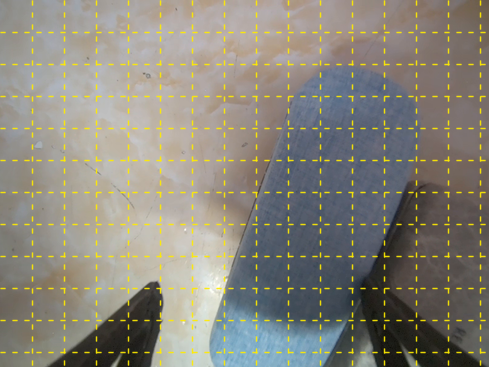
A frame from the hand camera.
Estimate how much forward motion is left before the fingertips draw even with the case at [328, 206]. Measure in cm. Approximately 1.6 cm
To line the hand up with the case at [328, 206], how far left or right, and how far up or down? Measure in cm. Right 3.1 cm; up 3.7 cm
